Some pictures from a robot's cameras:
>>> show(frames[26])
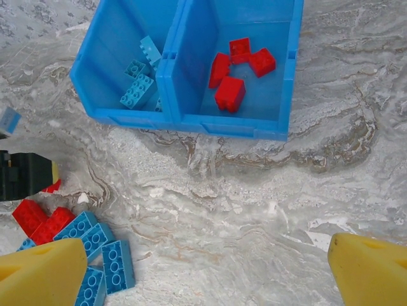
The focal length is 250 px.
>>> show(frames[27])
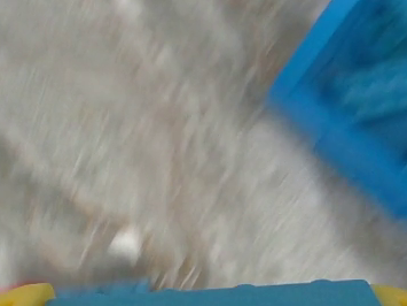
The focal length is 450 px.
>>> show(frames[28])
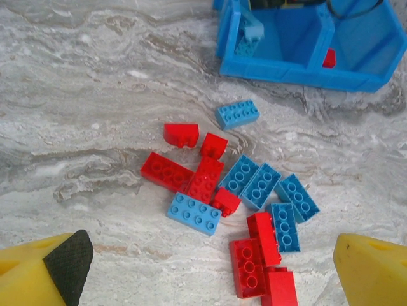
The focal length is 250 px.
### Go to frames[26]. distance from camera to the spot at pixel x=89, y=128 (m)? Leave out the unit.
0.457

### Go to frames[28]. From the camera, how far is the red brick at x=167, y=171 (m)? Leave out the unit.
0.328

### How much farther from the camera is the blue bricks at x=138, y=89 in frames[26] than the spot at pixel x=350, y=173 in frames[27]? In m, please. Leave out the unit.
0.144

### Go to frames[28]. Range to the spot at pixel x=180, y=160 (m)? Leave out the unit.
0.360

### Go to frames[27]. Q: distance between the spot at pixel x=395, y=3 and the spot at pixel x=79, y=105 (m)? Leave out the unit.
0.236

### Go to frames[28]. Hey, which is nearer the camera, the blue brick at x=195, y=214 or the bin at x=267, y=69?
blue brick

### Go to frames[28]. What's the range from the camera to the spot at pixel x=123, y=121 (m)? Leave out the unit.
0.368

